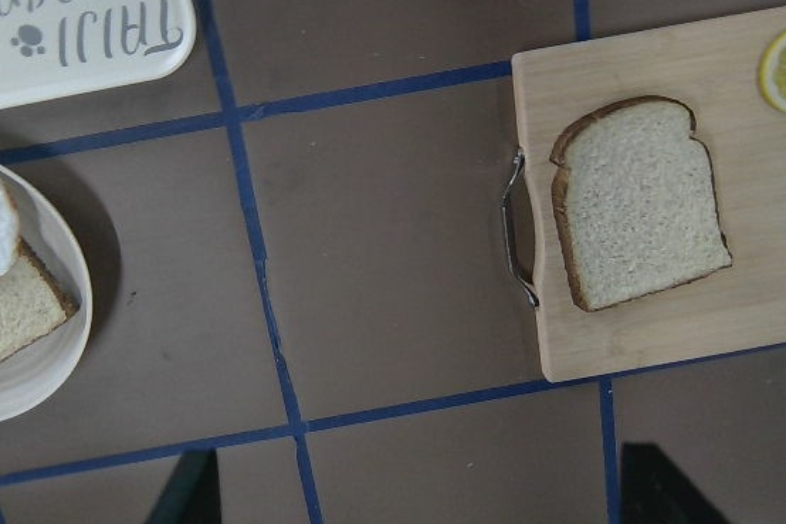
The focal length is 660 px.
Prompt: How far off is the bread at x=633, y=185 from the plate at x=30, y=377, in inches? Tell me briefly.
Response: Straight-line distance, the plate at x=30, y=377 to the bread at x=633, y=185: 17.2in.

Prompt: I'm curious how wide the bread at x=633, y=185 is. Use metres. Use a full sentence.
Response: From the image, the width of the bread at x=633, y=185 is estimated at 0.105m.

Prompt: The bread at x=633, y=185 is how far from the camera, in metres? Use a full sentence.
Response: The bread at x=633, y=185 appears at a camera distance of 0.434m.

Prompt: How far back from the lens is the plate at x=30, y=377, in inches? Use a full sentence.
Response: In this image, the depth of the plate at x=30, y=377 is roughly 18.5in.

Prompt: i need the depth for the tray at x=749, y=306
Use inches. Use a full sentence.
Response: The distance between the lens and the tray at x=749, y=306 is 18.8in.

